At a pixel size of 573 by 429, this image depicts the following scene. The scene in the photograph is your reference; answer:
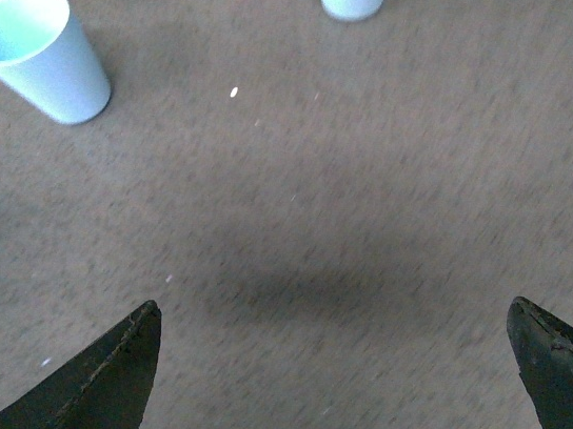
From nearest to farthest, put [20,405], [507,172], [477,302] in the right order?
[20,405] < [477,302] < [507,172]

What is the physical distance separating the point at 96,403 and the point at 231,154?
27.0 centimetres

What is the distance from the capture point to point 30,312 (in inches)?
11.55

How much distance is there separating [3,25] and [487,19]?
1.295 feet

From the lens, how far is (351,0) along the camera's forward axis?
0.361 m

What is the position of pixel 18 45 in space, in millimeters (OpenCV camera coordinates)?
(-213, -135, 337)

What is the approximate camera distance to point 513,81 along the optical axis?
1.075 feet

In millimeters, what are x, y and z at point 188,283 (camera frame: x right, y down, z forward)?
(-67, 47, 289)

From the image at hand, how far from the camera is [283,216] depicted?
0.991 ft

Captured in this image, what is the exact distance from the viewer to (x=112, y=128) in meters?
0.356

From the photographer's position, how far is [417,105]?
32.8cm

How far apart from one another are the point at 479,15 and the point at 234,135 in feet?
0.791

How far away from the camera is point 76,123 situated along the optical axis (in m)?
0.361

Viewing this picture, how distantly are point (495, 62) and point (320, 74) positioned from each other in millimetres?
144

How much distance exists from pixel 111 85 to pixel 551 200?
0.369 m

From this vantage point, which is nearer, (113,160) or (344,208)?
(344,208)

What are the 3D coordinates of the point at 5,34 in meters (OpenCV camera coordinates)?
(-0.217, -0.140, 0.328)

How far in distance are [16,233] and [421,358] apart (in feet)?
1.003

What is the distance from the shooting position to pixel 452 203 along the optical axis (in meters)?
0.290

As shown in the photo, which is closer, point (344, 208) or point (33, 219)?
point (344, 208)

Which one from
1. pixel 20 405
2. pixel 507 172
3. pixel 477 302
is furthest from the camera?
pixel 507 172

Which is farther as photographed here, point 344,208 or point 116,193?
point 116,193

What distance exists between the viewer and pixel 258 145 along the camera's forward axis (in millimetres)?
330
